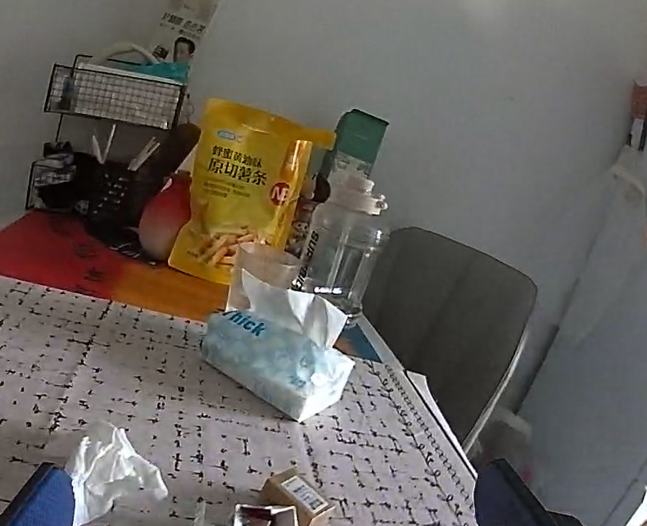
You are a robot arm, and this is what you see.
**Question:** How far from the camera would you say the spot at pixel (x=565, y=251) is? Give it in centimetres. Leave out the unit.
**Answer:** 130.1

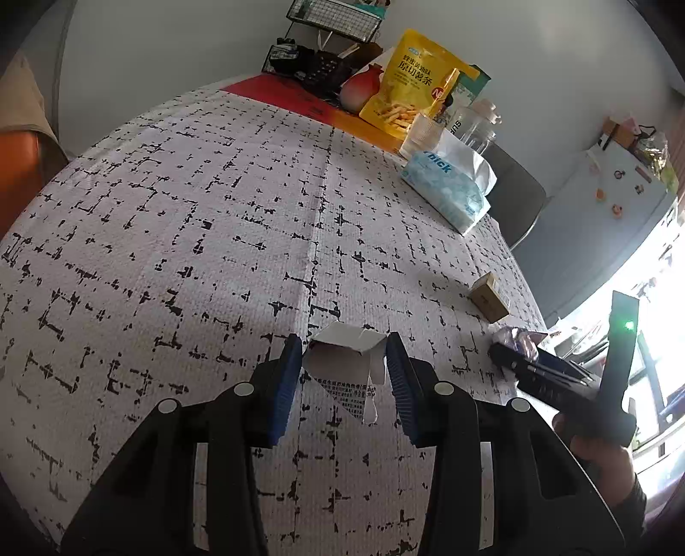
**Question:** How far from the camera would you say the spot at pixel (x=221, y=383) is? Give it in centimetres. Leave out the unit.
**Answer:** 11.4

